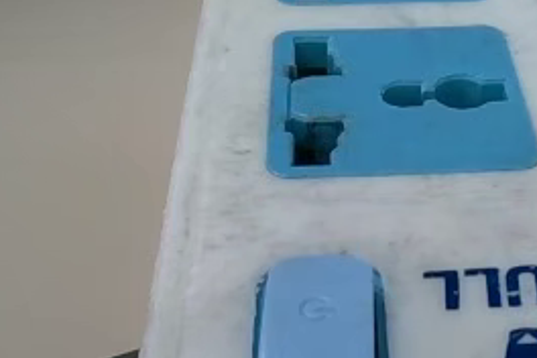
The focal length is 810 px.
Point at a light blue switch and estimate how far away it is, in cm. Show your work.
Pixel: (318, 340)
Edge pixels: (259, 337), (375, 337)
Apparent size = 375 - 259 = 116 px
Actual size: about 1.0 cm
Depth = focal length * actual size / apparent size = 810 * 1.0 / 116 = 7.0 cm
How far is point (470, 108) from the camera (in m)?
0.107
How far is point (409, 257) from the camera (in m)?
0.081
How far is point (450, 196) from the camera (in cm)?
8.7
